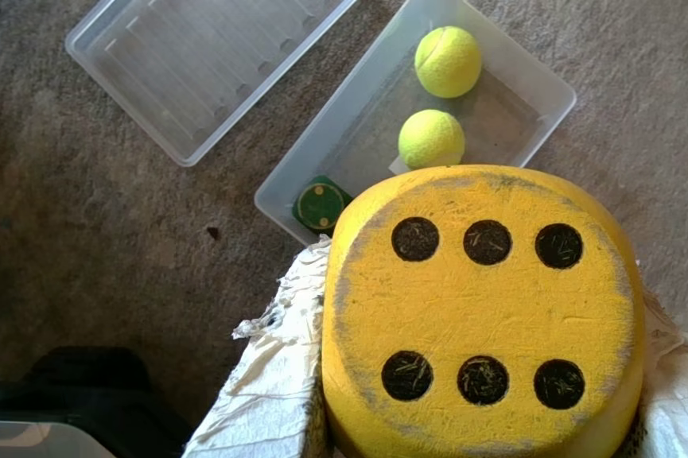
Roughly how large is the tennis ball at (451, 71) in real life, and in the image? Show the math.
Real span: about 6.4 cm
Edge pixels: (437, 29), (459, 95)
Span in pixels = sqrt((459 - 437)^2 + (95 - 29)^2) = 70 px
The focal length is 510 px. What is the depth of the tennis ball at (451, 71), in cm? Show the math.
Distance = focal length * real span / span in pixels = 510 * 6.4 / 70 = 46.6 cm
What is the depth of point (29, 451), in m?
0.31
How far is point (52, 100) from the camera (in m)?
0.55
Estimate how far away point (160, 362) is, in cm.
57.2
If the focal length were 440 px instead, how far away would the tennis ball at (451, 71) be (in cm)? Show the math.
Distance = focal length * real span / span in pixels = 440 * 6.4 / 70 = 40.2 cm
